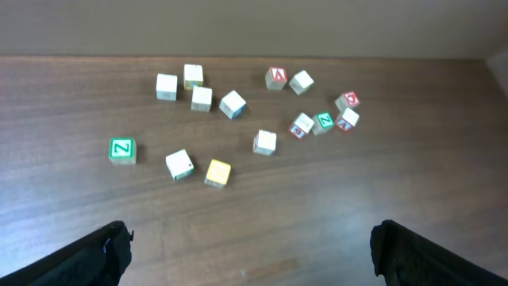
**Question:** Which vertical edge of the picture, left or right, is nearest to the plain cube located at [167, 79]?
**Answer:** left

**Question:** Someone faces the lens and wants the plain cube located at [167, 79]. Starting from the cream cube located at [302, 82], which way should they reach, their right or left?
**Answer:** right

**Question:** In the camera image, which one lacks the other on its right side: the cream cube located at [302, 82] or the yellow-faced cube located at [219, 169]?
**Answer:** the cream cube

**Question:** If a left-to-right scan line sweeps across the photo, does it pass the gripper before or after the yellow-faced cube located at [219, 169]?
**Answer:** after

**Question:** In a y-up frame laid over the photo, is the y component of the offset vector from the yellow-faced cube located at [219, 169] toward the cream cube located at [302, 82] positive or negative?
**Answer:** positive

